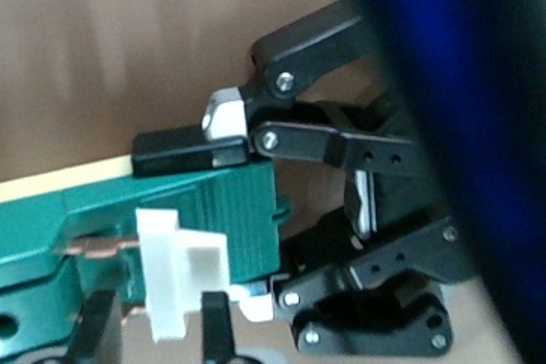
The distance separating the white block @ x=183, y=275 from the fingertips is 1.7 cm.
